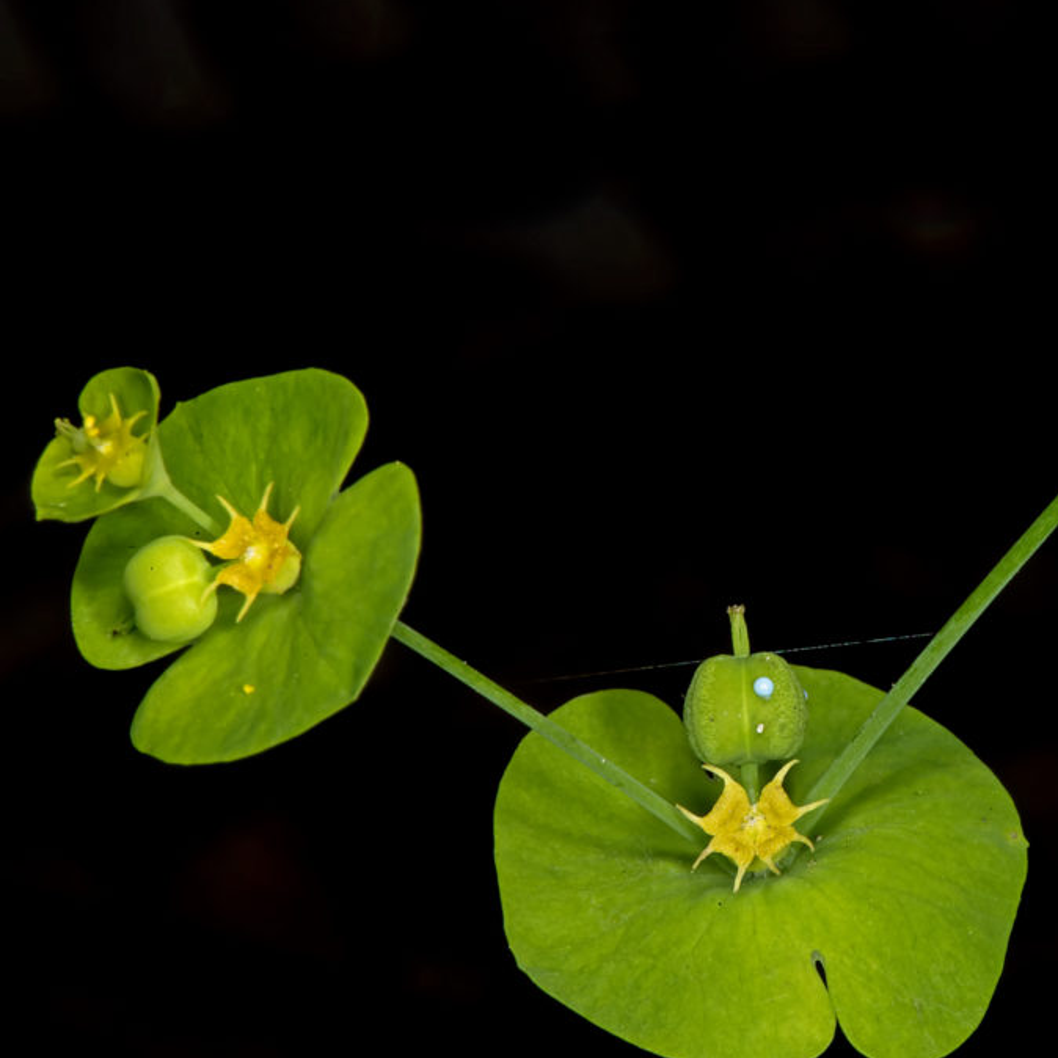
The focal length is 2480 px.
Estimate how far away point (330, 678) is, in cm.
6.6
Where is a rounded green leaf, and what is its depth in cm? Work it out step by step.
Pixel: (765, 936)
Opposite edges: (499, 873), (1011, 912)
Size in the image = sqrt((1011 - 499)^2 + (912 - 873)^2) = 513 px
True size: about 1.5 cm
Depth = focal length * true size / size in the image = 2480 * 1.5 / 513 = 7.3 cm
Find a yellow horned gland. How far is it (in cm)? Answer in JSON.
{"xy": [751, 824], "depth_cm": 7.3}
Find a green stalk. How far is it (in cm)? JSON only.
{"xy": [981, 601], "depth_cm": 7.0}
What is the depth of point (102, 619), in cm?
7.3
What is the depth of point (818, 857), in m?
0.076
